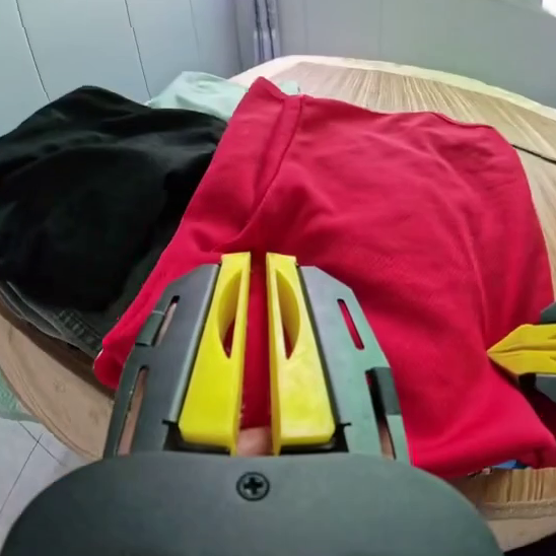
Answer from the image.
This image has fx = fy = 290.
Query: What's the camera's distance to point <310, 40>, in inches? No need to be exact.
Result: 92 in.
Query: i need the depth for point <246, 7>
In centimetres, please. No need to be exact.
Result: 219 cm.
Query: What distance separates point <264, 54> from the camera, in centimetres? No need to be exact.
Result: 255 cm.
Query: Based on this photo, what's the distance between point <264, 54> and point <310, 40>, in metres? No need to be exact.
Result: 0.55 m.
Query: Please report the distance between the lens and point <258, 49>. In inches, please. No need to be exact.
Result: 99 in.
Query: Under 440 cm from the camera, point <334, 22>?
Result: Yes.
